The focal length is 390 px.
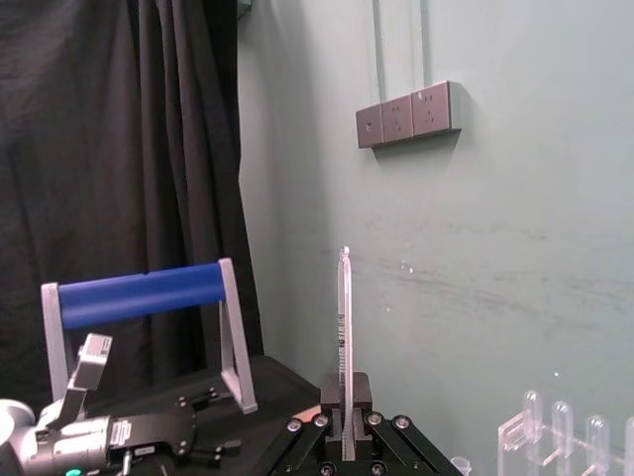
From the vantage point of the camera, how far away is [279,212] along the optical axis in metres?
1.35

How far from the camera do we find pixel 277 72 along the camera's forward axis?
1.22 metres

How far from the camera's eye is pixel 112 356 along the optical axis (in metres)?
1.18

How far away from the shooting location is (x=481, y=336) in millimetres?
758

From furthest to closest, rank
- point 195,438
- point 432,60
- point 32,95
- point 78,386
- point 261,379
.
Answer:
point 32,95 → point 261,379 → point 432,60 → point 195,438 → point 78,386

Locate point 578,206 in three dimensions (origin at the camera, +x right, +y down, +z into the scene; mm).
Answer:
(389, -57, 585)

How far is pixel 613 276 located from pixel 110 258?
126.8 cm

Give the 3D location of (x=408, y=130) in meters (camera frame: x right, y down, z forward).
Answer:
(0.178, -0.231, 0.791)

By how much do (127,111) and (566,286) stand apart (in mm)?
1215

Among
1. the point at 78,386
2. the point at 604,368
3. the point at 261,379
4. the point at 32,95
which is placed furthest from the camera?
the point at 32,95

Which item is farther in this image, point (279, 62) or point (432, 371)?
point (279, 62)

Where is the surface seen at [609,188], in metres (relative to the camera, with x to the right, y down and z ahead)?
(0.410, -0.079, 0.548)

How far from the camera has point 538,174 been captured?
2.054 ft

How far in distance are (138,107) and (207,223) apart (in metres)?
0.47

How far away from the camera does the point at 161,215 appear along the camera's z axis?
44.69 inches

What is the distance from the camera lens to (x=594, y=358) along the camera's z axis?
1.957ft

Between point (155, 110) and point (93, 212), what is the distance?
1.227ft

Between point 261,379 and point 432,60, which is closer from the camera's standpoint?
point 432,60

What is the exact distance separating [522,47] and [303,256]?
2.707 feet

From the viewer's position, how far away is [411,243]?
2.867ft

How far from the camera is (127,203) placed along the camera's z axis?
1.19m

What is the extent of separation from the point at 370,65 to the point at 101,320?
758 mm

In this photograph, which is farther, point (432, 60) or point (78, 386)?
point (432, 60)
